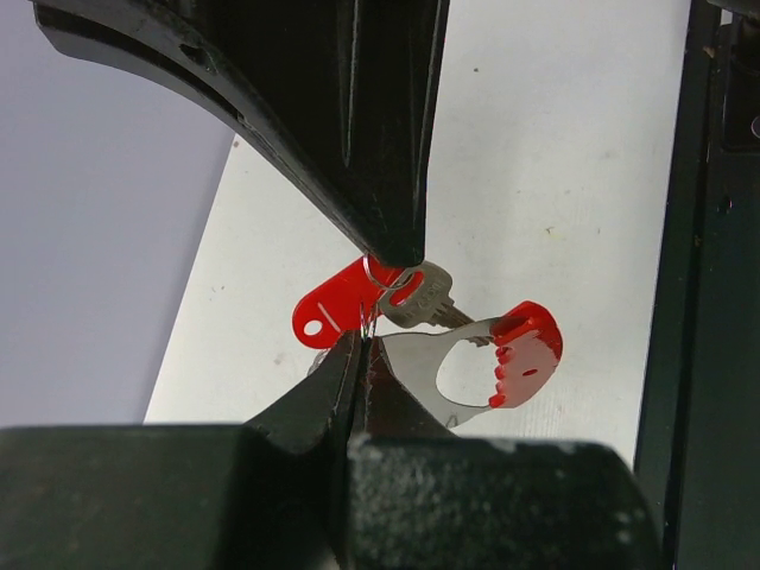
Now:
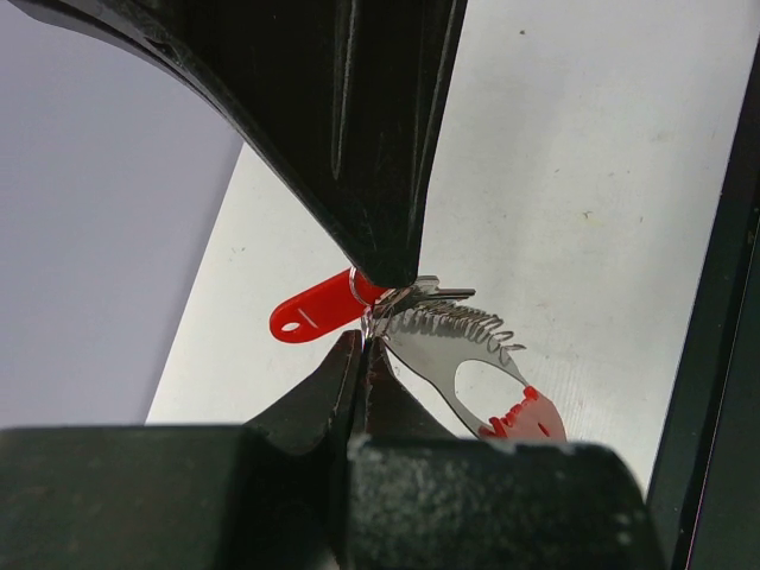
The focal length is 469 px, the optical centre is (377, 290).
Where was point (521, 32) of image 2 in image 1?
[475, 70]
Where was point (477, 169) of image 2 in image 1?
[444, 195]
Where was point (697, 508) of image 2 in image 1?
[678, 500]
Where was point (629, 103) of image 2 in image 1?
[578, 127]
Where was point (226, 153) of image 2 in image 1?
[199, 195]
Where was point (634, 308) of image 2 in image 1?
[601, 313]
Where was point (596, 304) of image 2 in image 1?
[565, 313]
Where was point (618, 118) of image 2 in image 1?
[569, 141]
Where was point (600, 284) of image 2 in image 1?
[567, 293]
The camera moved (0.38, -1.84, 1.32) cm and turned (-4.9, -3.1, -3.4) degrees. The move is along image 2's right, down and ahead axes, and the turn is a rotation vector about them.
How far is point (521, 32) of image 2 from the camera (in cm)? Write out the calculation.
Match in image 1: (475, 70)
Lens distortion: small
With the camera's turn undone = (475, 70) rotated by (4.9, 3.1, 3.4) degrees = (522, 23)
Parallax in y = 23 - 32 = -9 px, too small to triangulate
Depth ~ 56.7 cm
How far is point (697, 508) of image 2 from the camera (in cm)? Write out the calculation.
Match in image 1: (678, 500)
Lens distortion: small
With the camera's turn undone = (678, 500) rotated by (4.9, 3.1, 3.4) degrees = (691, 478)
Parallax in y = 478 - 508 = -30 px
Pixels from centre = 478 - 290 = 188 px
Depth = (focal length * move down - pixels from centre * move ahead) / parallax = (469 * (-1.84) - 188 * 1.32) / (-30) = (-862.96 - 248.16) / (-30) = -1111.12 / (-30) = 37.0 cm
